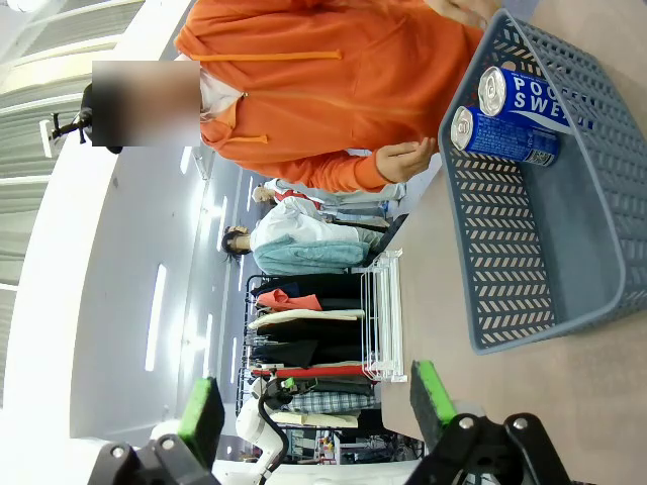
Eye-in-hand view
What is the depth value of the spot at [300, 116]?
0.683 m.
Give me the depth of the spot at [256, 41].
0.592 m.
Estimate the camera's range to the spot at [529, 454].
0.083 m.
Depth reading at the spot at [409, 71]?
0.613 m.
